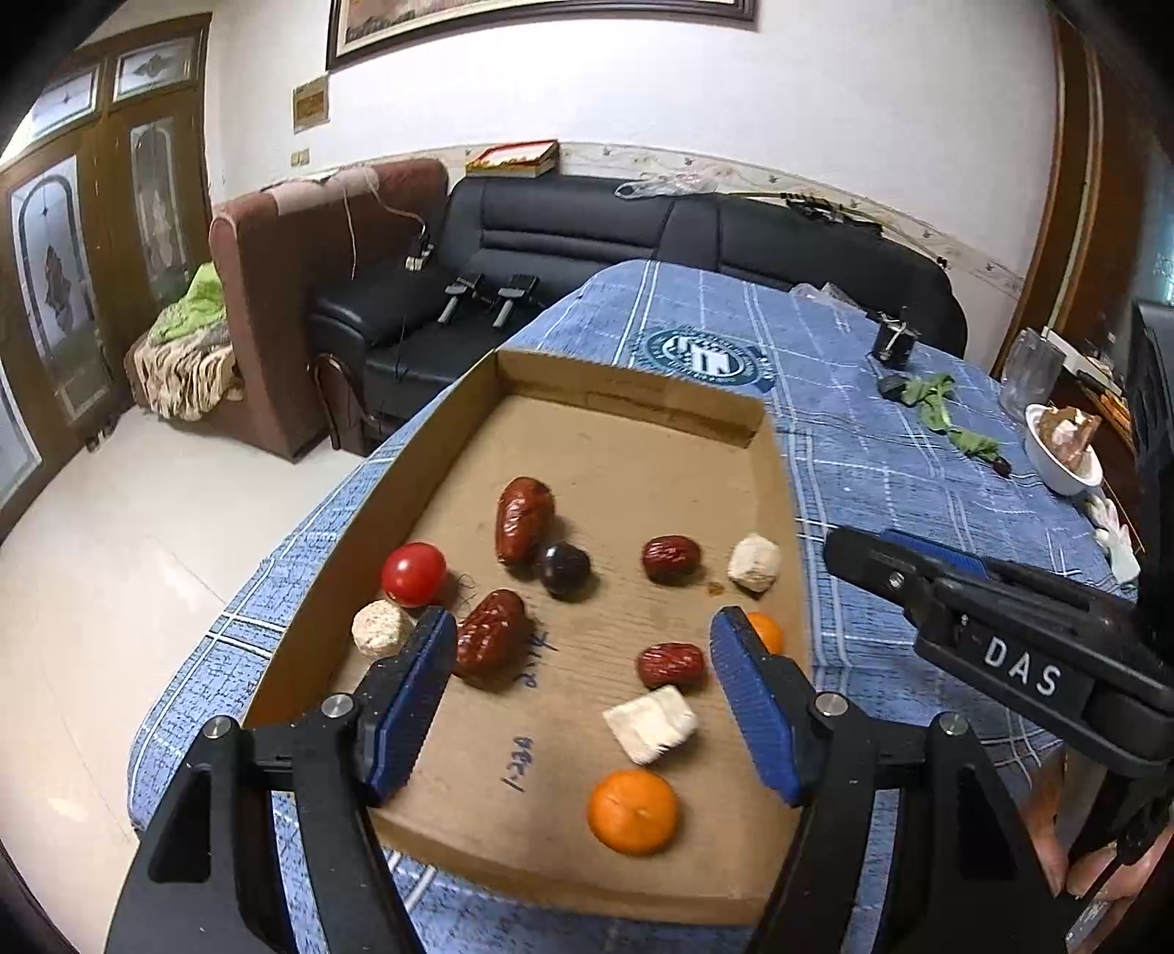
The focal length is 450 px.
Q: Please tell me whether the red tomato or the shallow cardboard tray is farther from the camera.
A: shallow cardboard tray
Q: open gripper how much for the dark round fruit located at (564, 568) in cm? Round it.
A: 2
